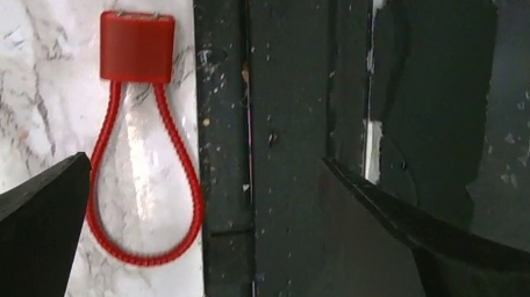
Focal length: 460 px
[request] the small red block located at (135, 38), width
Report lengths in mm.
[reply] 32mm
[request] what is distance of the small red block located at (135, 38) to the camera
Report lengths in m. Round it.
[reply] 0.20m
